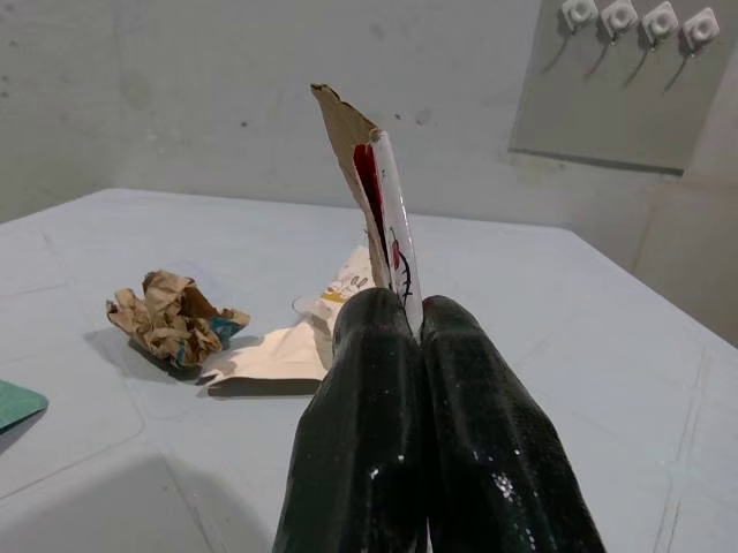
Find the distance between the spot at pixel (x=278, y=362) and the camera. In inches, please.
About 11.6 inches.
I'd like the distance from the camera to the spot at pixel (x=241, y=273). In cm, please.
About 45.3 centimetres.
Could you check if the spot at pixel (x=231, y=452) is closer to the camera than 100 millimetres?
No.
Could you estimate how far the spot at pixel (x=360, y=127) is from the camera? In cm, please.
About 10.9 centimetres.
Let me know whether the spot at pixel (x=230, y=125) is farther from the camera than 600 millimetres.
Yes.
